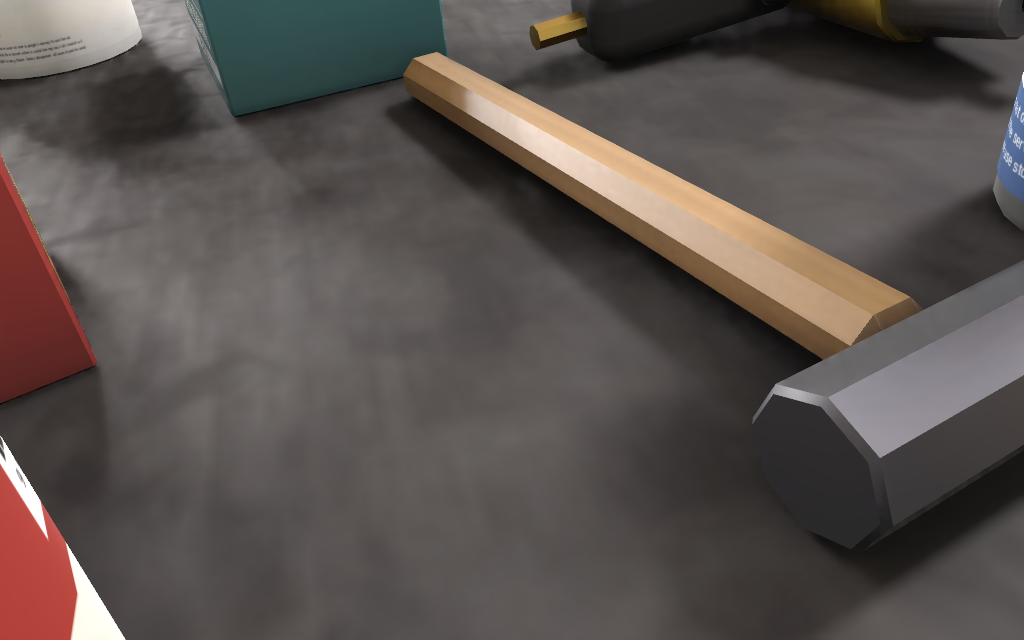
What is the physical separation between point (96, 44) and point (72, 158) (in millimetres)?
141

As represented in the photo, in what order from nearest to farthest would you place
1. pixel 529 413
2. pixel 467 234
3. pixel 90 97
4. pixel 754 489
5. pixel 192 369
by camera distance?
pixel 754 489, pixel 529 413, pixel 192 369, pixel 467 234, pixel 90 97

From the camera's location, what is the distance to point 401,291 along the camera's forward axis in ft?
0.857

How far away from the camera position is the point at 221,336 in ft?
0.820

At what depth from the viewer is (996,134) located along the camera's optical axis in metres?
0.313

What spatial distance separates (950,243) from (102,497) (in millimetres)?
248

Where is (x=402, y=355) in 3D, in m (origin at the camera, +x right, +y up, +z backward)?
(-0.031, -0.010, -0.235)

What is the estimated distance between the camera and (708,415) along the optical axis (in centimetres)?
20.5

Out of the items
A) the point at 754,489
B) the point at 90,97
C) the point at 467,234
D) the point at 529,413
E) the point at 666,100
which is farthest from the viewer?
the point at 90,97

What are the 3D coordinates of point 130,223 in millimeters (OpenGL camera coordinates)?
(-144, 36, -315)

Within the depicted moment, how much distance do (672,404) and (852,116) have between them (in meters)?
0.191

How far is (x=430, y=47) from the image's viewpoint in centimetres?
41.5

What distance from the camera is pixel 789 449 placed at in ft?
0.551

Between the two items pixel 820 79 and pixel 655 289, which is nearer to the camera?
pixel 655 289

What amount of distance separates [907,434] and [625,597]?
61 millimetres

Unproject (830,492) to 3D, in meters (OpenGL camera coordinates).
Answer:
(0.061, -0.033, -0.161)

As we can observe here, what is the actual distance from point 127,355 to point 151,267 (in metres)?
0.051

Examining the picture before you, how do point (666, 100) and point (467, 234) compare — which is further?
point (666, 100)

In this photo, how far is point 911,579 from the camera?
0.534 feet

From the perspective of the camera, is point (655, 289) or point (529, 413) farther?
point (655, 289)

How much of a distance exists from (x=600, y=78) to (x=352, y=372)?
0.741 ft

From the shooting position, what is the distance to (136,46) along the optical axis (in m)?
0.504

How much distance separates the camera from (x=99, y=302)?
271 mm
